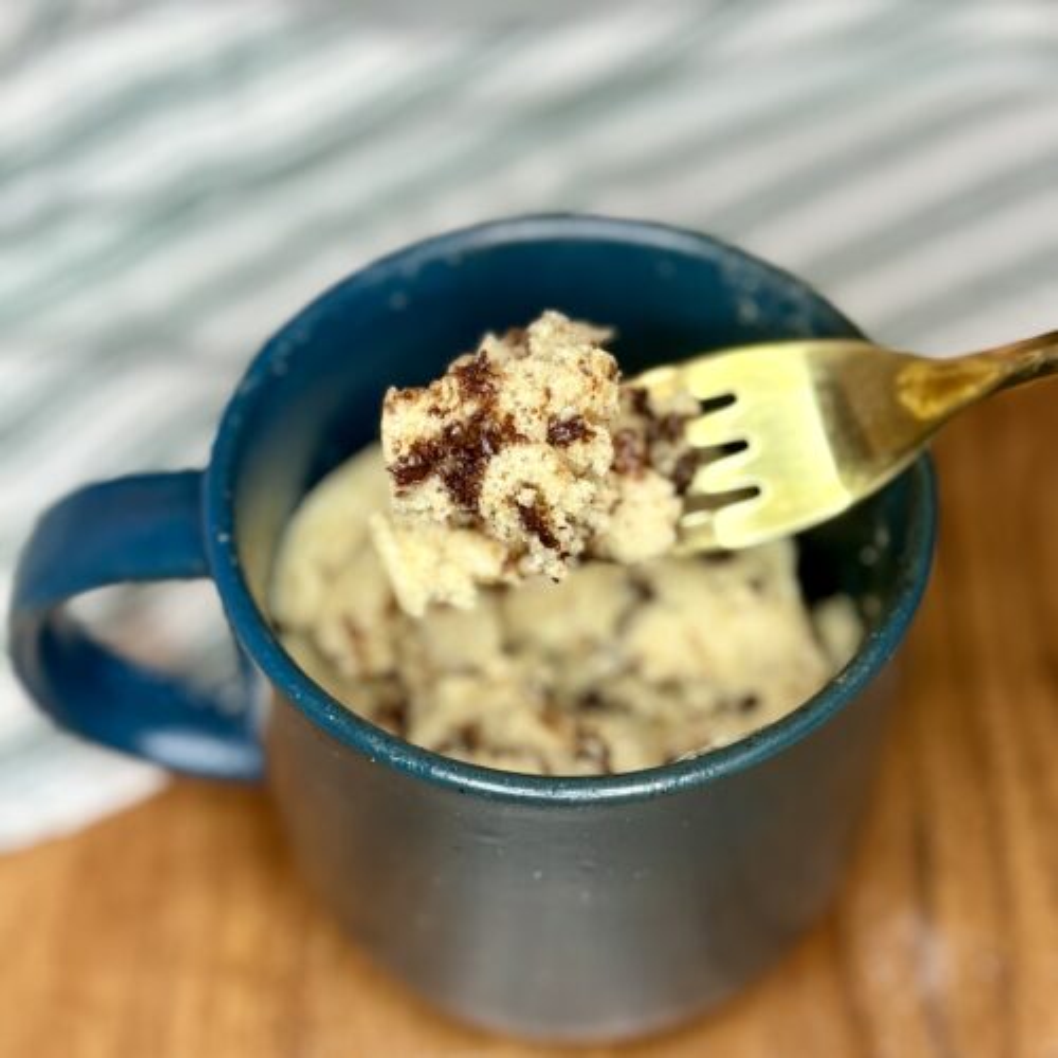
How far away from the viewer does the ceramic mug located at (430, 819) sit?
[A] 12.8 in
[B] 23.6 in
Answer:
A
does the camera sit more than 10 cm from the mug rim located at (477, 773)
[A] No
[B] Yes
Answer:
B
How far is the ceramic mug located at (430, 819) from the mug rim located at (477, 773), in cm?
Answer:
1.5 cm
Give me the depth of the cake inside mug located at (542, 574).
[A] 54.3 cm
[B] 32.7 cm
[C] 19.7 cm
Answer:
B
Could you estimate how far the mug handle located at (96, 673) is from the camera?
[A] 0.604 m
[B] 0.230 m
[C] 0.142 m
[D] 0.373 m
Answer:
D
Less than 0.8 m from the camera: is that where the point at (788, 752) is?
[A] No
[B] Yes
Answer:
B
